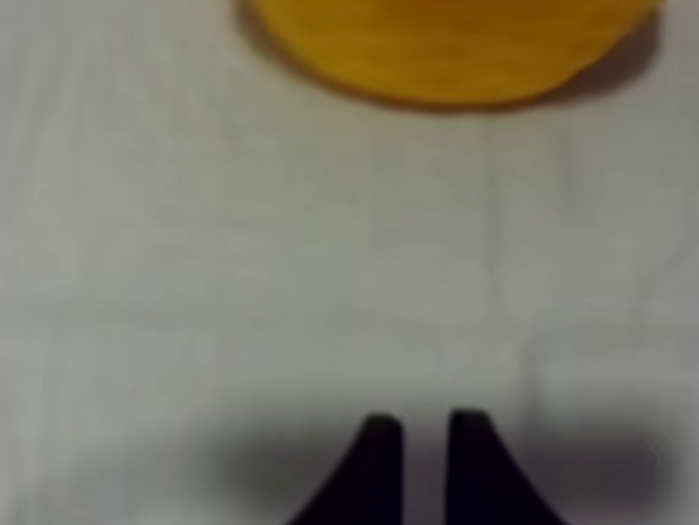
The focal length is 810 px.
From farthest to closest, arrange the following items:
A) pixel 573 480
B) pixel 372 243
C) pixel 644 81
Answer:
pixel 644 81 > pixel 372 243 > pixel 573 480

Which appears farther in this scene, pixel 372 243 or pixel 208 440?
pixel 372 243

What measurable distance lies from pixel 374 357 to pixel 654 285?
0.109m

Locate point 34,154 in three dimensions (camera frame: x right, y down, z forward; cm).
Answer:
(-12.7, -4.3, 30.4)

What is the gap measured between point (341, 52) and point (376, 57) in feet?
0.043

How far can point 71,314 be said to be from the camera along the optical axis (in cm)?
28.1

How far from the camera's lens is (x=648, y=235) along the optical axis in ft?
0.965

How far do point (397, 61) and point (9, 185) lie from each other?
6.22 inches

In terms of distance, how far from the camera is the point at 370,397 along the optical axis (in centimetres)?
27.2

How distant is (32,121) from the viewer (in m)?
0.308

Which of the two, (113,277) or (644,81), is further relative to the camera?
(644,81)

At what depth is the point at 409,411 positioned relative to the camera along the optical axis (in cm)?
27.1

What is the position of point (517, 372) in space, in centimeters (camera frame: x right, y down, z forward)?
(5.8, 3.8, 27.5)

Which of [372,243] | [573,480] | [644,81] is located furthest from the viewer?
[644,81]

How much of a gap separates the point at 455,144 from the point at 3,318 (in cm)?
18.4

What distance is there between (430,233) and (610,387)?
0.086 meters

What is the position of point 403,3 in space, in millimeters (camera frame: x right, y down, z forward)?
(15, -77, 231)

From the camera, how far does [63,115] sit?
30.9 centimetres

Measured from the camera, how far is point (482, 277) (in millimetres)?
288

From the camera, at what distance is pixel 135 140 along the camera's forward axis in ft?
1.001

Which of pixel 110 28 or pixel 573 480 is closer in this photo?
pixel 573 480

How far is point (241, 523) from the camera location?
0.257 meters

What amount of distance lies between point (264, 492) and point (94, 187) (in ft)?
0.430
